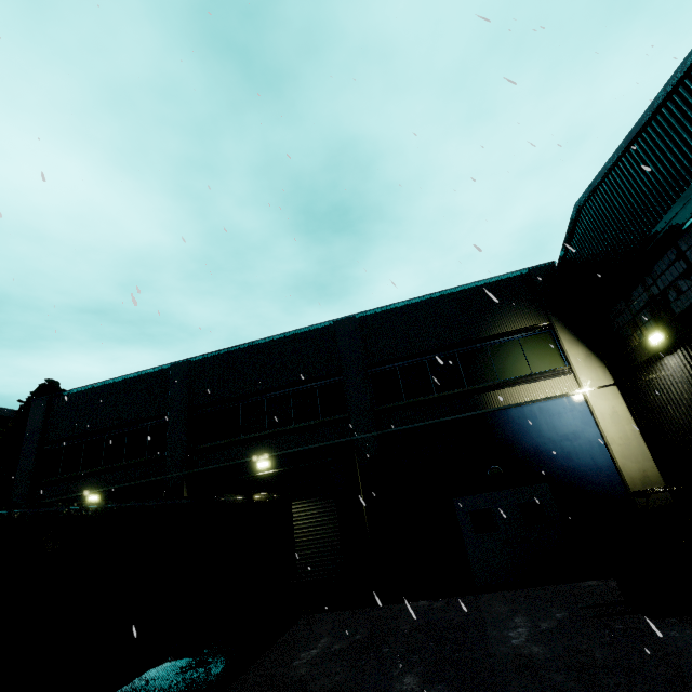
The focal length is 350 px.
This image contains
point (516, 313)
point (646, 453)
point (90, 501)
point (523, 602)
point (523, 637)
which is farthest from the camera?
point (516, 313)

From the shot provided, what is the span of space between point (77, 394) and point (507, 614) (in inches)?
778

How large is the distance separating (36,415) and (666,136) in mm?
25455

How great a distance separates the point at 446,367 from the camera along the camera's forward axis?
13.2 metres

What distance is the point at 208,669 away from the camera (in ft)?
26.7

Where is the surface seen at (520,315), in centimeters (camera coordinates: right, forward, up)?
(663, 1314, 117)

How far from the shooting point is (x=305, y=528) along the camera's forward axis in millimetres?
12531

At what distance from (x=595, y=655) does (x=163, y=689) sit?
8.66 metres

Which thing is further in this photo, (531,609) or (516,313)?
(516,313)

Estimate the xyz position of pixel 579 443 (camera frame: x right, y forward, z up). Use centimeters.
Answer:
(751, 1116, -316)

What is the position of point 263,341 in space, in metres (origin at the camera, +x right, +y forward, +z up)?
(-3.70, 15.46, 0.22)

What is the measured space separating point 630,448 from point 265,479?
12434mm

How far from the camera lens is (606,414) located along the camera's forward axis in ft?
36.4

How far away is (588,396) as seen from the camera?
1140cm

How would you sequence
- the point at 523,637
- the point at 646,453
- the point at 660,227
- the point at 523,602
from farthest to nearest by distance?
the point at 646,453
the point at 523,602
the point at 660,227
the point at 523,637

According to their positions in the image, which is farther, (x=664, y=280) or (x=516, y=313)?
(x=516, y=313)

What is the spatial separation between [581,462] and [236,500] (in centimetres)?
1051

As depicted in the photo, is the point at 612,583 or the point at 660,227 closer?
the point at 660,227

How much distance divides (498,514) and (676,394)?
5940 mm

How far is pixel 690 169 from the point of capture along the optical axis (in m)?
7.17

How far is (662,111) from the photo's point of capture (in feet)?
24.5

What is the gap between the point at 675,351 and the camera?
8805mm

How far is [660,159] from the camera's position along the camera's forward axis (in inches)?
308
